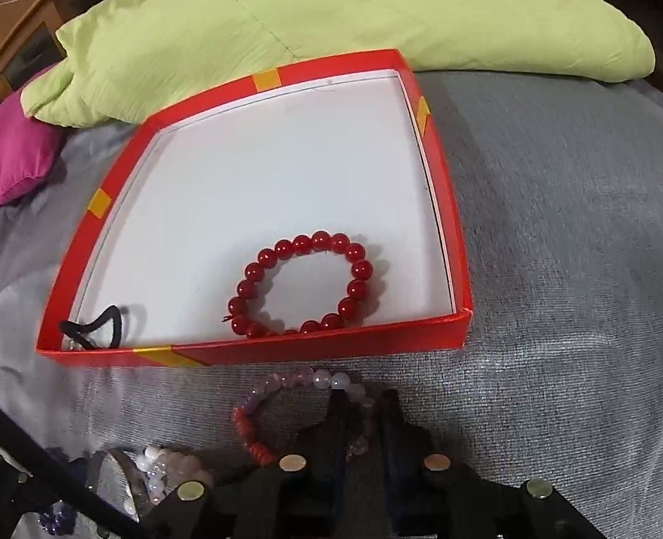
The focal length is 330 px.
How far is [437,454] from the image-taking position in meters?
0.077

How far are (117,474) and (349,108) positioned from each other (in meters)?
0.292

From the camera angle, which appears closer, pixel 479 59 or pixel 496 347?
pixel 496 347

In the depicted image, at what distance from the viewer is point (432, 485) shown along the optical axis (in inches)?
2.62

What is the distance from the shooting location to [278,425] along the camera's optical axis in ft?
0.410

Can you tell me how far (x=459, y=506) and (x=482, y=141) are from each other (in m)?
0.215

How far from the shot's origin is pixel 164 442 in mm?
130

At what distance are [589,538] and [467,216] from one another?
0.156 m

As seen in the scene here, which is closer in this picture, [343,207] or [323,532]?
[323,532]

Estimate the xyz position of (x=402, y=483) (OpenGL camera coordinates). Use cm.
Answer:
(1.7, -5.3, -6.9)

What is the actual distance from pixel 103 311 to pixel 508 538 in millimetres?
247

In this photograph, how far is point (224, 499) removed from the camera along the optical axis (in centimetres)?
6.5

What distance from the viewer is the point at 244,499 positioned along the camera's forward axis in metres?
0.061

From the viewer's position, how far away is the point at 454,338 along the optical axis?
11.6 cm

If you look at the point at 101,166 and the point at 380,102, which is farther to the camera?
the point at 101,166

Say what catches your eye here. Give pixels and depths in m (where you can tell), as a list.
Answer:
- red bead bracelet (354, 256)
- black hair tie (100, 324)
- open red box (300, 350): 0.126 m

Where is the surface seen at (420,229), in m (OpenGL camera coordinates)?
(0.043, 0.020, -0.159)

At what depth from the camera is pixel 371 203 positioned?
0.576ft
